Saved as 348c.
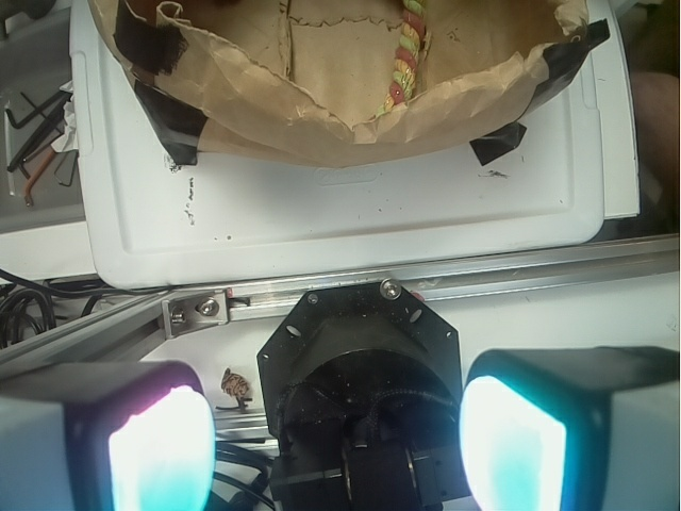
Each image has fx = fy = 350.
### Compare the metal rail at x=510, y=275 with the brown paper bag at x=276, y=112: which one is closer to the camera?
The brown paper bag.

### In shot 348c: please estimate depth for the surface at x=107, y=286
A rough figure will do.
30 cm.

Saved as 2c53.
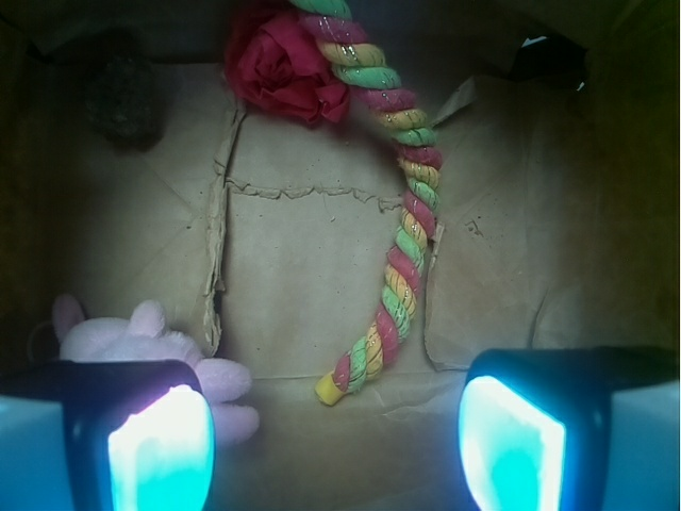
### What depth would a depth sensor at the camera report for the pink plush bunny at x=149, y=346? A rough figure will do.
13 cm.

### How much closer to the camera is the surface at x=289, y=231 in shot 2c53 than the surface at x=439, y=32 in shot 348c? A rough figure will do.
9 cm.

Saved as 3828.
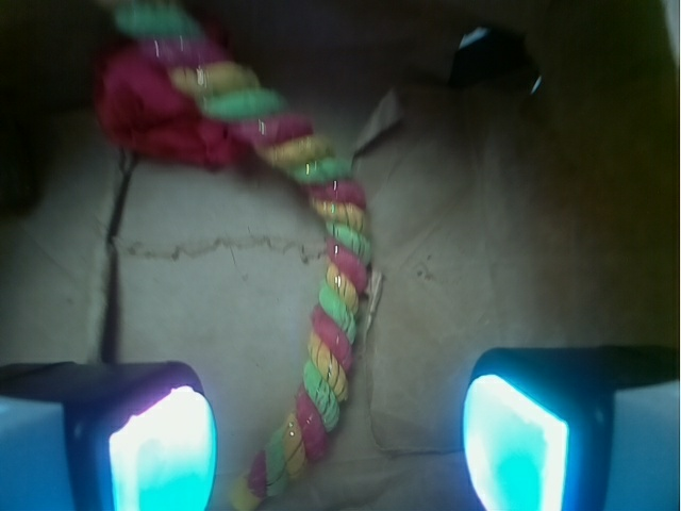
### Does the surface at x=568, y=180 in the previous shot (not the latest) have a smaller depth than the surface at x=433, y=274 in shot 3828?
No.

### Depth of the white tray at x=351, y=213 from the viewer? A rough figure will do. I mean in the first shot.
28 cm.

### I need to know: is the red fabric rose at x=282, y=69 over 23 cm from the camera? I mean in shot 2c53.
No.

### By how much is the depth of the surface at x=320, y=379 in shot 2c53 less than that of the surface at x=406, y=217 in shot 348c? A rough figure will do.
12 cm.

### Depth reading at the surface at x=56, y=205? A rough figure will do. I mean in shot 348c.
29 cm.

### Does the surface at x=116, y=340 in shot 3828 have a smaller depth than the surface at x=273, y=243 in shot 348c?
Yes.

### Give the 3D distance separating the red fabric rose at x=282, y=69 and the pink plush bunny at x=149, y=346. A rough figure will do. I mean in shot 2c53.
12 cm.

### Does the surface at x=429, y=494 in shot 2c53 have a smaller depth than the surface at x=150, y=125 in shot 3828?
No.

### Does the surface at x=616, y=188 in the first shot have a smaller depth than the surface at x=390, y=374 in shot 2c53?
No.

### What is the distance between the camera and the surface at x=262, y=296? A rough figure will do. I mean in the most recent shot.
13 cm.

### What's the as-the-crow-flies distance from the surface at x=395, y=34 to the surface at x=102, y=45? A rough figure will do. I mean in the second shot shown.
14 cm.

